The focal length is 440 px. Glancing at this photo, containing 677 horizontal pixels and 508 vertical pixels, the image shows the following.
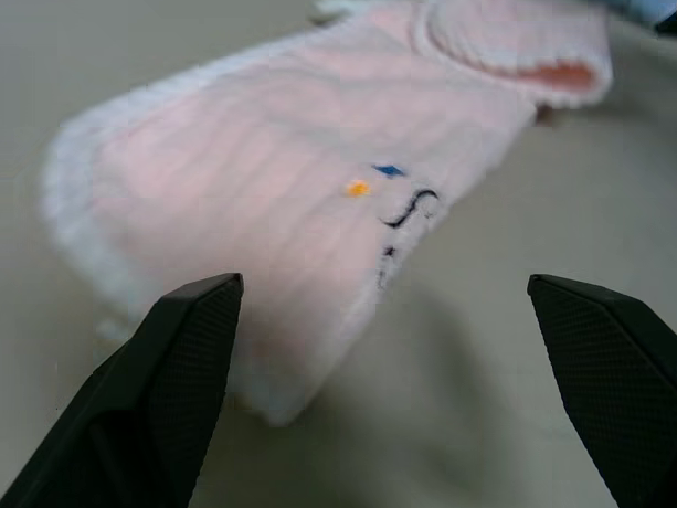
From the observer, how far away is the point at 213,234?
137 mm

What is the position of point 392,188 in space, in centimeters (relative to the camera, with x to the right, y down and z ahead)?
(2.0, -2.4, 15.9)

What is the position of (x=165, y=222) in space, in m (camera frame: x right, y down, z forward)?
(-0.055, -0.010, 0.137)

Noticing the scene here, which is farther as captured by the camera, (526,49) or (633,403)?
(526,49)

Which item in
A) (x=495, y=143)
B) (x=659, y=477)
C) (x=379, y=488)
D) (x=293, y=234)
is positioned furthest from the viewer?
(x=495, y=143)

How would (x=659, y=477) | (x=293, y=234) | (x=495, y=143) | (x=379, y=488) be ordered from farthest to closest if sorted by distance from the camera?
(x=495, y=143)
(x=293, y=234)
(x=379, y=488)
(x=659, y=477)

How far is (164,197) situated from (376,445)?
3.97 inches

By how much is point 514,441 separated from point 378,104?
0.152m

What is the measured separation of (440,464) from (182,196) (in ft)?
0.368

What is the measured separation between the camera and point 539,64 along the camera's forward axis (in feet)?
0.808

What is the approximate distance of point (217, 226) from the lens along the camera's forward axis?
0.139 metres

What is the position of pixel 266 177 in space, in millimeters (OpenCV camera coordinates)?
(-26, -27, 156)

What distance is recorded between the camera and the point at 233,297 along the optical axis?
0.096 metres

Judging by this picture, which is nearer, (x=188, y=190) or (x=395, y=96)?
(x=188, y=190)

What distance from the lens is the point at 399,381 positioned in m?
0.121

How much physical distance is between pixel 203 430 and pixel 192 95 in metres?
0.144

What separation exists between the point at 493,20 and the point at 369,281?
9.07 inches

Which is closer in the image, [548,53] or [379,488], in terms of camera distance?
[379,488]

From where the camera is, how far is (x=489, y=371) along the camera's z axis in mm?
127

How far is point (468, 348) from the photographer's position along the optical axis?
131mm

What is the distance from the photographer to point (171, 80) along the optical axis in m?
0.186

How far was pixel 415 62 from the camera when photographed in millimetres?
241

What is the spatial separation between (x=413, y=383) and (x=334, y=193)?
0.225ft
